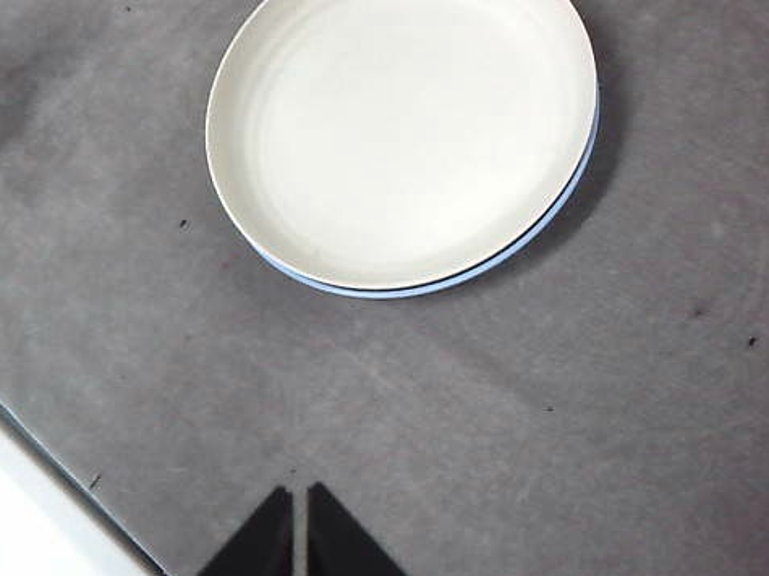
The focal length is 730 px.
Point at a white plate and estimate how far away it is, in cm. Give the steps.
Position in the image: (403, 101)
Edges: (208, 119), (593, 119)
Size in pixels = 593 - 208 = 385 px
Actual size ≈ 20.7 cm
Depth = focal length · actual size / size in pixels = 730 · 20.7 / 385 = 39.2 cm
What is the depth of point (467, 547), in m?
0.330
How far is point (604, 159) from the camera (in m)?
0.369
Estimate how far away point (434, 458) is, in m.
0.347
